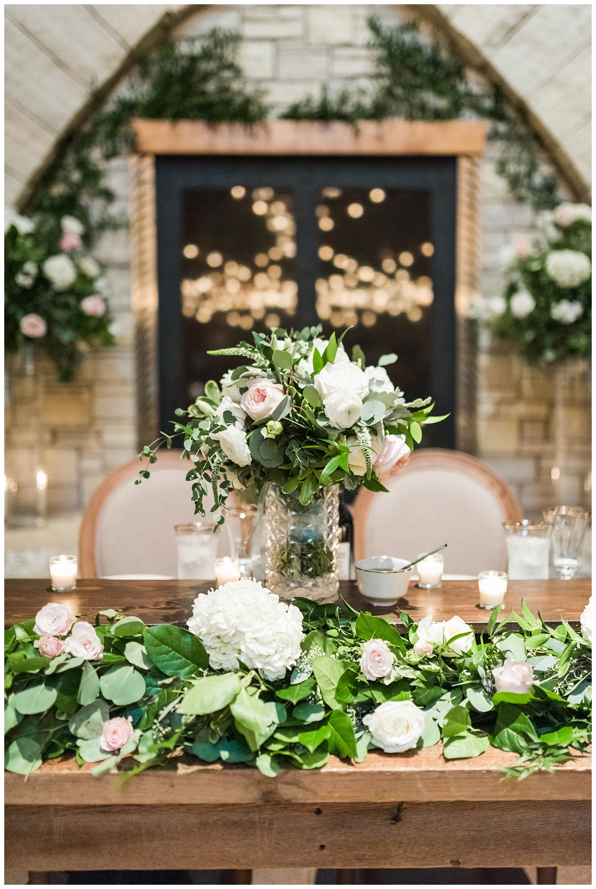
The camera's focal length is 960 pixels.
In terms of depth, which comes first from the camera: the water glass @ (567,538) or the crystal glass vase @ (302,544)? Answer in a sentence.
The nearer to the camera, of the water glass @ (567,538) and the crystal glass vase @ (302,544), is the crystal glass vase.
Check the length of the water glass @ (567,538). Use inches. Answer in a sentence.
The length of the water glass @ (567,538) is about 6.0 inches.
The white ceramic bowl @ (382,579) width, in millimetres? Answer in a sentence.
Edge to edge, the white ceramic bowl @ (382,579) spans 99 millimetres.
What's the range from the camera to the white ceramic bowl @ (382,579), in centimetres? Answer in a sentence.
The white ceramic bowl @ (382,579) has a depth from the camera of 177.3 centimetres.
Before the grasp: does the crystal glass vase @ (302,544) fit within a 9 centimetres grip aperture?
no
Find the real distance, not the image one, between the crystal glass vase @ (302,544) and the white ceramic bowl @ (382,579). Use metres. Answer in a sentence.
A string stretched from the crystal glass vase @ (302,544) to the white ceramic bowl @ (382,579) would measure 0.171 metres.
